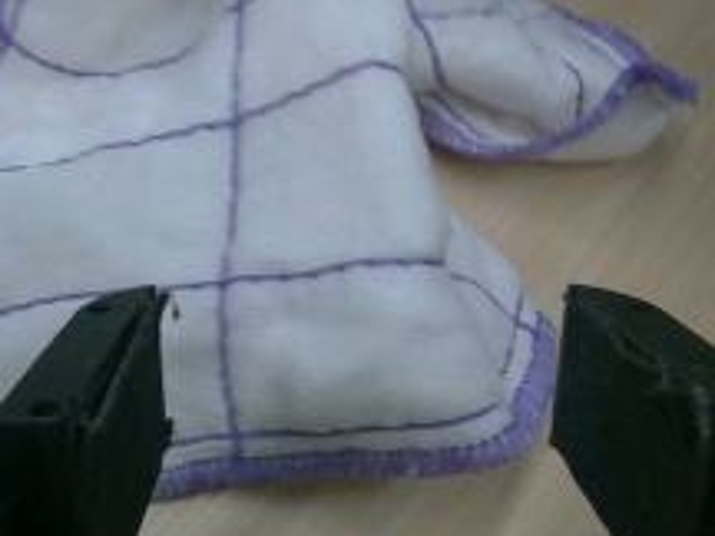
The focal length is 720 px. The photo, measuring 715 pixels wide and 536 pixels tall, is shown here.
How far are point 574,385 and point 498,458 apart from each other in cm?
4.5

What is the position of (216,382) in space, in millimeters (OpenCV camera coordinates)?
(-30, 24, 148)

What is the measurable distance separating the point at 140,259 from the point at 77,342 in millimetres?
84

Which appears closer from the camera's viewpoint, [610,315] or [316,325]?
[610,315]

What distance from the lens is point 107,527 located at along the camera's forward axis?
0.073m

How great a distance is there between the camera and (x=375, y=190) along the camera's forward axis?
150mm

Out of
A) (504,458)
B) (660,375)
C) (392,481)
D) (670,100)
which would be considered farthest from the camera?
(670,100)

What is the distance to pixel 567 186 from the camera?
22.1 centimetres

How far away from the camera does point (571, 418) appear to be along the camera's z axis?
3.90 inches

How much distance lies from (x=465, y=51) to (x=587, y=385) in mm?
135

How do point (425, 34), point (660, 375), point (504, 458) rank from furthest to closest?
point (425, 34) > point (504, 458) > point (660, 375)

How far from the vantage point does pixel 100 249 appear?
0.167 metres

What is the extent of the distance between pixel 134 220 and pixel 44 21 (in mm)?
67

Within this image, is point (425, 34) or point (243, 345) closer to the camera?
point (243, 345)

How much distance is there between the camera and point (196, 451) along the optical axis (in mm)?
146

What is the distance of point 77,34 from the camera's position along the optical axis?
0.629 feet

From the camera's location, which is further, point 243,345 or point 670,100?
point 670,100

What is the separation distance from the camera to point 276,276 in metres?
0.150

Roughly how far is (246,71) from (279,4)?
2.0 centimetres

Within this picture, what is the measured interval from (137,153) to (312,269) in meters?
0.061

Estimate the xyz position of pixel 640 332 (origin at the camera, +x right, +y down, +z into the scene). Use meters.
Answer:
(0.033, 0.008, 0.088)

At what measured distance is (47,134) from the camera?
0.187 meters

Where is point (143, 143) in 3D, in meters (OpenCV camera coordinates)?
(-0.054, -0.031, 0.178)
